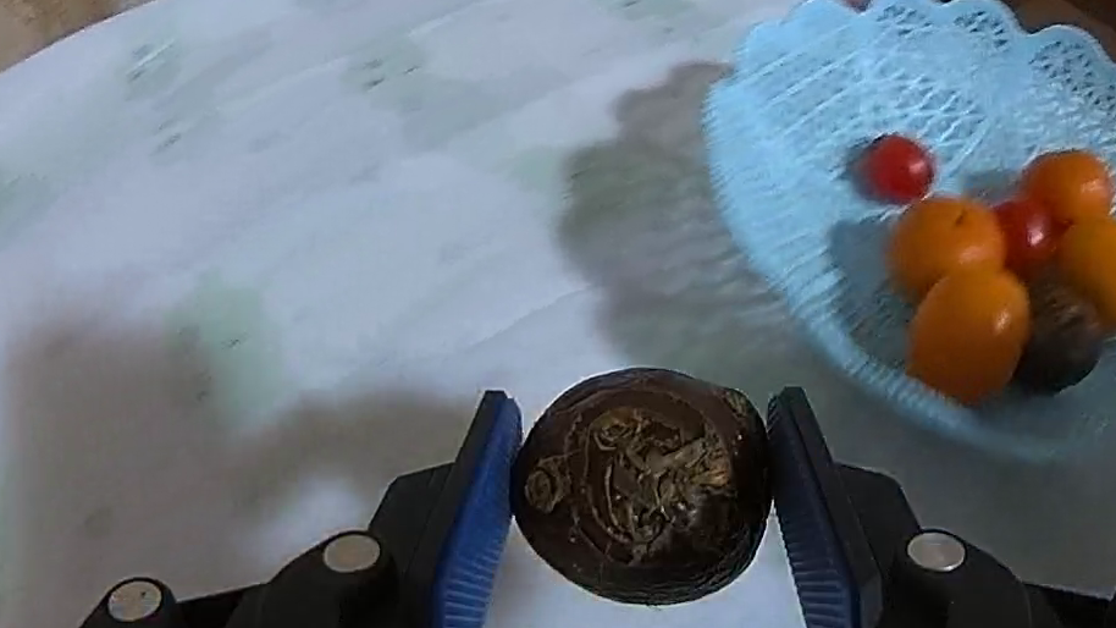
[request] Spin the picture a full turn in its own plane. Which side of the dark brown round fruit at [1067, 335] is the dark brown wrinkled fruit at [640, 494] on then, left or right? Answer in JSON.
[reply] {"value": "left"}
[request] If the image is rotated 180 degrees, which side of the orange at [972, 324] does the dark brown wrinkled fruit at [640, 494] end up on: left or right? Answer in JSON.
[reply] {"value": "right"}
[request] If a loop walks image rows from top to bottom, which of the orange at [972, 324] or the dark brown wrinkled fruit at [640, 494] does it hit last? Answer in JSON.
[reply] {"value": "the dark brown wrinkled fruit"}
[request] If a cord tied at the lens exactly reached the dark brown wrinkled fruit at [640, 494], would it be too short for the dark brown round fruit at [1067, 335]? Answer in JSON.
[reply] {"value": "yes"}
